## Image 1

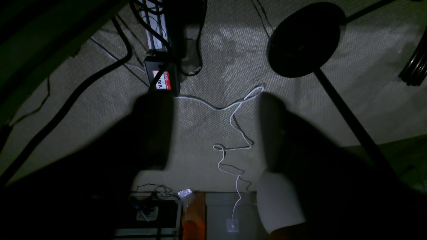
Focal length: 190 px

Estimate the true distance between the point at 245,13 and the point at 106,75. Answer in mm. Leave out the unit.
543
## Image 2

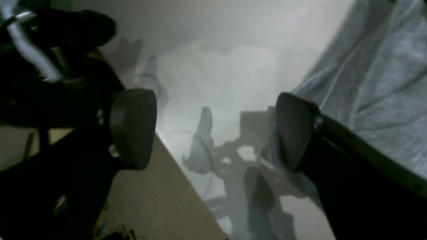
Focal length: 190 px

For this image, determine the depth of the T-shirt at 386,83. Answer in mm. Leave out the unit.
158
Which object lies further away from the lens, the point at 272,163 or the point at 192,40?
point at 192,40
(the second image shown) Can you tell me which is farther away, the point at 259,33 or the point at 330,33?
point at 259,33
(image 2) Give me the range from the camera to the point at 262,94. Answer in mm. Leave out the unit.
217
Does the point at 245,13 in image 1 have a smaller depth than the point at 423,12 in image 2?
No
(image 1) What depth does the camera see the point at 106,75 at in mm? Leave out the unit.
703
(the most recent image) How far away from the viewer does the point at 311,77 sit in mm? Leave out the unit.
189
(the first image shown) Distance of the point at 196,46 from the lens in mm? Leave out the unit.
618
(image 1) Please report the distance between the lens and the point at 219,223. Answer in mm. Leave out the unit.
1512
